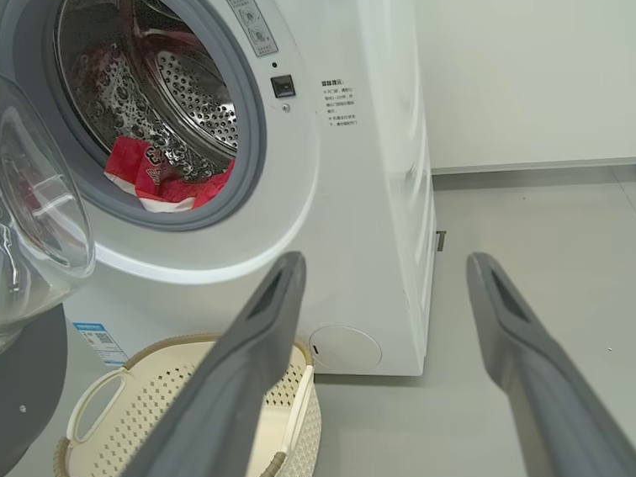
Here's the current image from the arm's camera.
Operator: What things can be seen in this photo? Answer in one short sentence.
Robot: There is a white washing machine with its door open, red and white fabric in the drum, a cream basket, and two grey gripper fingers above a grey floor.
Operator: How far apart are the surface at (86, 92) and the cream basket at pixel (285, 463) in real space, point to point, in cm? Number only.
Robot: 53.3
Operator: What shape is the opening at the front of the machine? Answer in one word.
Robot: Round
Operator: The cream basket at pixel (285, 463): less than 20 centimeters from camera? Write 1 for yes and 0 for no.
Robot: 0
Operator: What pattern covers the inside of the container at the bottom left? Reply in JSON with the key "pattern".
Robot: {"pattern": "small holes"}
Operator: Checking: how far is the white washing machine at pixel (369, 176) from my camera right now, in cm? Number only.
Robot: 43.5
